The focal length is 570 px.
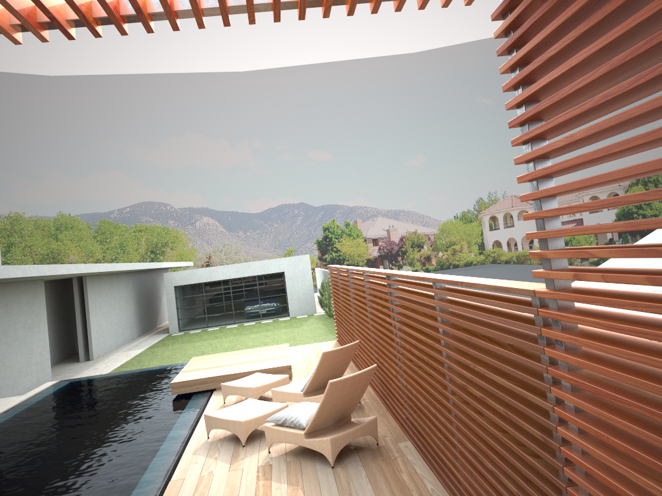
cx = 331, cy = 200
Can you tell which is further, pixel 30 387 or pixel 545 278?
pixel 30 387

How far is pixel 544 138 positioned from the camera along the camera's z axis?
8.18ft

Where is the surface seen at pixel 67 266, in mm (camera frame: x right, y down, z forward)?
(-6708, 1690, 14548)

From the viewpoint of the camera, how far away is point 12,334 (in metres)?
14.4

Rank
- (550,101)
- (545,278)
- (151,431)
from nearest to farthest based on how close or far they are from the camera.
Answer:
1. (550,101)
2. (545,278)
3. (151,431)

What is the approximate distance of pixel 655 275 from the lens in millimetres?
1734

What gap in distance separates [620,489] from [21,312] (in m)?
16.0

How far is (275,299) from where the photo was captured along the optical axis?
26879mm

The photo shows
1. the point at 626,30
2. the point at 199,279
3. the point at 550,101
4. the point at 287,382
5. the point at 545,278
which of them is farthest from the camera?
the point at 199,279

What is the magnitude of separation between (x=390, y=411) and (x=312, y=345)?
6217 mm

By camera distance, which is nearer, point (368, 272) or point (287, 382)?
point (368, 272)

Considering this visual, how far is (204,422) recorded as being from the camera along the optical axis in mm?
7645

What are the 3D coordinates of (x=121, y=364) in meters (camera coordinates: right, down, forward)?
(-6.66, 5.24, 18.19)

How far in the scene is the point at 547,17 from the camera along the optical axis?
7.34 feet

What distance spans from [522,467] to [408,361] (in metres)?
2.58

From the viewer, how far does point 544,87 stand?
2287 millimetres

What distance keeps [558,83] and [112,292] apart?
2358 cm

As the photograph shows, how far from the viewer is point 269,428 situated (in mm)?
6041

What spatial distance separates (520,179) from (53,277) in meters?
16.6

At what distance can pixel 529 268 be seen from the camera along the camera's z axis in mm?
45063

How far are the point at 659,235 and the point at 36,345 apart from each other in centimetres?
1651

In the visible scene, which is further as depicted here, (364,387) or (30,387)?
(30,387)

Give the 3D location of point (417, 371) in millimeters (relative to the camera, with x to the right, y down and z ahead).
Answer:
(778, 1532, 5114)
